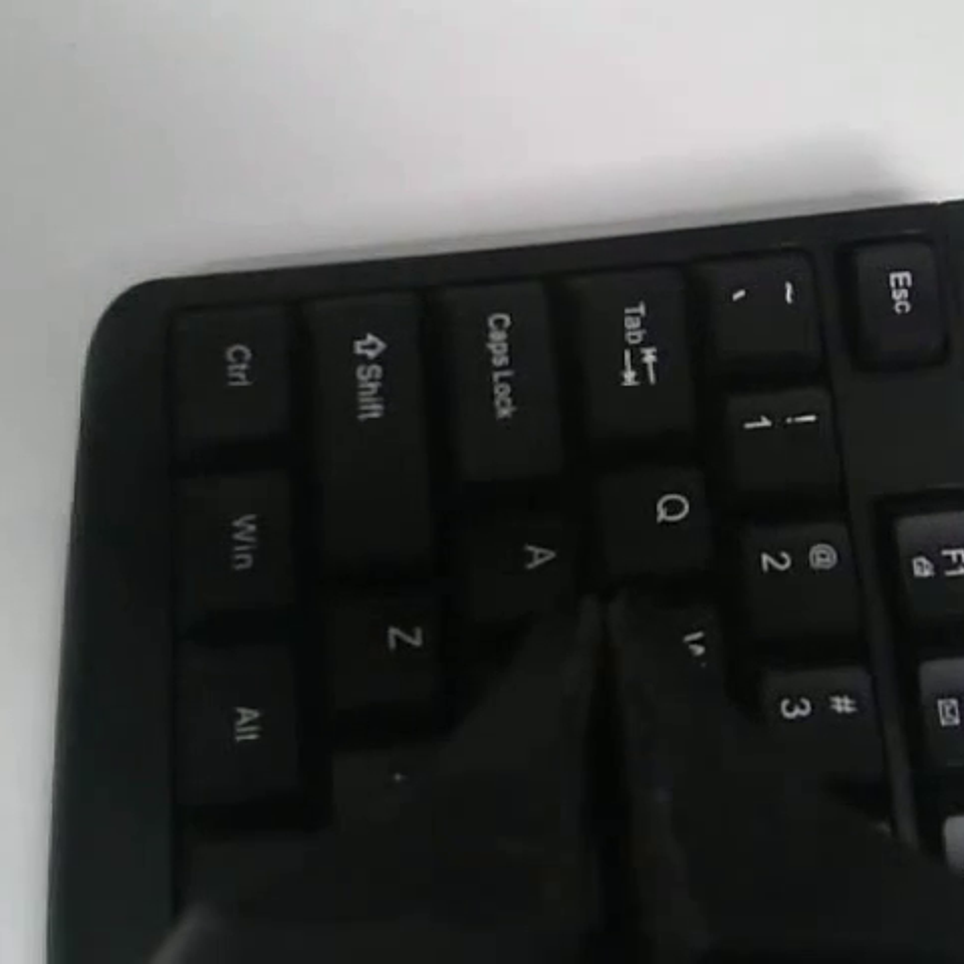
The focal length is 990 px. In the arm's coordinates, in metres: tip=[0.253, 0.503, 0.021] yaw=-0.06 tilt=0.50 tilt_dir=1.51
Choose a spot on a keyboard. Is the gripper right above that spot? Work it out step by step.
Keyboard: pixel (360, 382)
Spot straight below the gripper: (596, 690)
Gap right in the image: about -0.034 m
Gap up in the image: about 0.043 m
Image right, in the arm's axes = (cos(yaw), sin(yaw)) = (cos(-0.06), sin(-0.06)) = (0.998, -0.060)
Image up, in the arm's axes = (-sin(yaw), cos(yaw)) = (0.060, 0.998)
Move = gap right * image right + gap up * image up = -0.034 * (0.998, -0.060) + 0.043 * (0.060, 0.998) = (-0.031, 0.045) m
Goal = tip + move = (0.253, 0.503) + (-0.031, 0.045) = (0.222, 0.548) m
Length of the move = sqrt((-0.031)^2 + 0.045^2) = 0.055 m
Lined up (within 0.02 m)? 0.055 >= 0.02, so no
